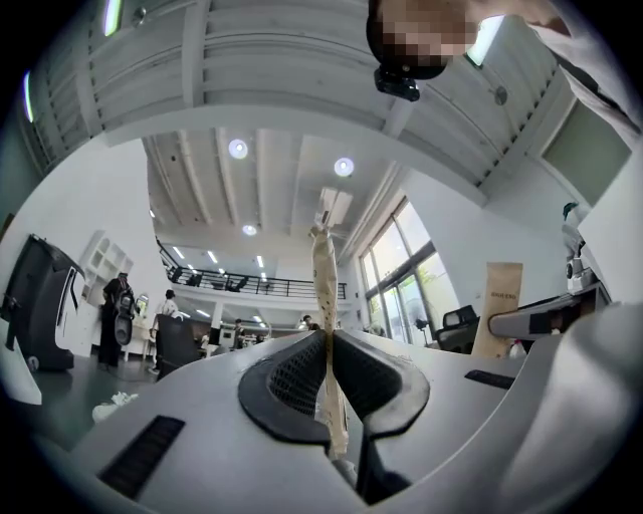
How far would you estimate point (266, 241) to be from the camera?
6.988 m

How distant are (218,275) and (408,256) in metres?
7.515

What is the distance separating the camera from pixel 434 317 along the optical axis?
278.9cm

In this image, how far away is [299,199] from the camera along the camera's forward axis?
5.686 metres

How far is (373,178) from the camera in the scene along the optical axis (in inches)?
192.50

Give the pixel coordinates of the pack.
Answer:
[324, 292]

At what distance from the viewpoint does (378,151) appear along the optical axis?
4.063 ft

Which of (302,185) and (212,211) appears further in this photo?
(212,211)

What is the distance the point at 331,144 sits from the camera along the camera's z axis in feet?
13.081

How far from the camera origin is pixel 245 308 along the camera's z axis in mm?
6028

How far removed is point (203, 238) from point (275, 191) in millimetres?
4225

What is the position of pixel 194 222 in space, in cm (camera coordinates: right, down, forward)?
(-661.2, -171.2, 613.6)

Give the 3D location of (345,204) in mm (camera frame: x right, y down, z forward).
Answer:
(631, -1798, 5061)

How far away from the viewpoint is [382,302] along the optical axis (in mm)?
4652

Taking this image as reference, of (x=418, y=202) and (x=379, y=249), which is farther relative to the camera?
(x=379, y=249)

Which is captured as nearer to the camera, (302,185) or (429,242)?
(429,242)

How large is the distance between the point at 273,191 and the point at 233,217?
2463 mm

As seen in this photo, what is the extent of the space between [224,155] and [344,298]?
24.416ft
